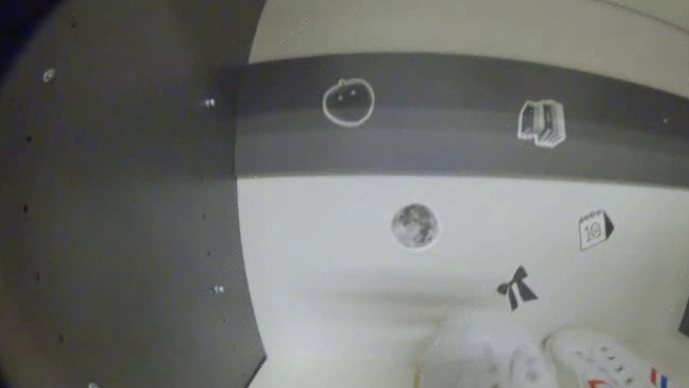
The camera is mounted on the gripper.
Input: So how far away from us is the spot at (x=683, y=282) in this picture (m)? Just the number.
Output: 0.225
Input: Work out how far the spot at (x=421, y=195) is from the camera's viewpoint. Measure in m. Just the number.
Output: 0.288
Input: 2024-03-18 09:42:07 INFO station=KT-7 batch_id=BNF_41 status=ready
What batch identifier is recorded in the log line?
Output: The batch identifier is BNF_41.
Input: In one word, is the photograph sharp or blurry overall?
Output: Blurry
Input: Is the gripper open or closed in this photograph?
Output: It cannot be determined clearly.
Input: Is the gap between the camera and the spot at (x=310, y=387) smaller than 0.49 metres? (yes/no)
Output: yes
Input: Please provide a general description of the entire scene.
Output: The photograph shows pale surfaces crossed by a dark grey band, with a dark panel bearing small holes and metallic pins on the left. Several small pictures, including a moon, a bow and a calendar page, appear on the pale and grey surfaces. Whitish, partly see-through shapes are visible along the lower edge, with small red and blue marks near the lower right corner.
